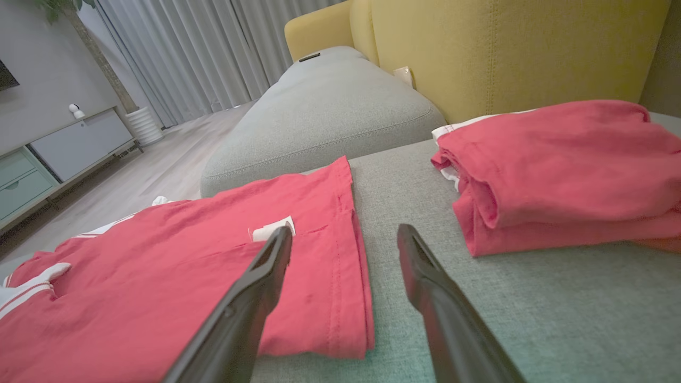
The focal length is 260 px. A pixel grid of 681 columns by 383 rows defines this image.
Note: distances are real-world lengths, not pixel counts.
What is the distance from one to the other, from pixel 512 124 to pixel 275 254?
195 mm

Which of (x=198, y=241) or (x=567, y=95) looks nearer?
(x=198, y=241)

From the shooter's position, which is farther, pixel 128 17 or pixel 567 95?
pixel 128 17

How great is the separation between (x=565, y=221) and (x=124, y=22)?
446.1 cm

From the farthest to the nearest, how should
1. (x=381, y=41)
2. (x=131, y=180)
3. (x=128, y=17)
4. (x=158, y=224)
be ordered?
(x=128, y=17) > (x=131, y=180) > (x=381, y=41) > (x=158, y=224)

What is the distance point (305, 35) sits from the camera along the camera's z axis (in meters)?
2.38

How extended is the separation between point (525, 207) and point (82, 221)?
7.168ft

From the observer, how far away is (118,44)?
3024 mm

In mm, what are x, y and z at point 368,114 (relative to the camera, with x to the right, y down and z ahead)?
(57, -202, 536)

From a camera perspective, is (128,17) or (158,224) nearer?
(158,224)

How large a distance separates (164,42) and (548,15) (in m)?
4.06

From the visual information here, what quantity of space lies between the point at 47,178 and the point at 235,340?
265.0cm

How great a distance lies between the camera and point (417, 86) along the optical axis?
729 millimetres

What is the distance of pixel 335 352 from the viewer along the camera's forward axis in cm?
12.1

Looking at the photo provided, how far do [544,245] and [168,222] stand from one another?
1.090 ft

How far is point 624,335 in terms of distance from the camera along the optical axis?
105mm

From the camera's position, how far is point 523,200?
122 mm

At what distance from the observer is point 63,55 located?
2.37 metres

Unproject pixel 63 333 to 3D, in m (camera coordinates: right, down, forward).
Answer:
(-0.201, 0.087, 0.179)

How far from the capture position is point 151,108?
11.443ft

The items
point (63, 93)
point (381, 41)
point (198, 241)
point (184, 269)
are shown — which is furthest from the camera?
point (63, 93)

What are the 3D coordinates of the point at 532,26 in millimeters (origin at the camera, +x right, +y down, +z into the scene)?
(275, -268, 361)

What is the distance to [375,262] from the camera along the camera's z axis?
169mm
